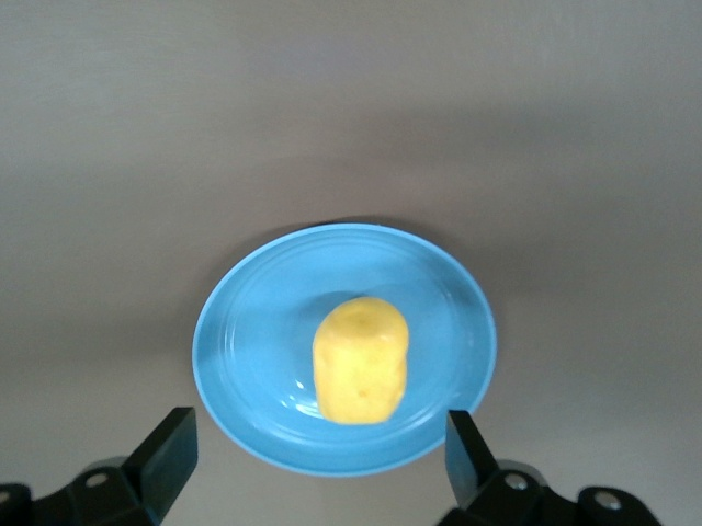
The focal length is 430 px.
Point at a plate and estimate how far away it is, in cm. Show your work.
Position in the image: (261, 315)
Endpoints: (193, 350), (495, 350)
Apparent span = 495 − 193 = 302 px
Real span ≈ 20.0 cm
Depth = focal length × real span / apparent span = 430 × 20.0 / 302 = 28.5 cm
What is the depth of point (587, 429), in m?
0.350
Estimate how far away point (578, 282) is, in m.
0.295
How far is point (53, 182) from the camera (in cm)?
24.6
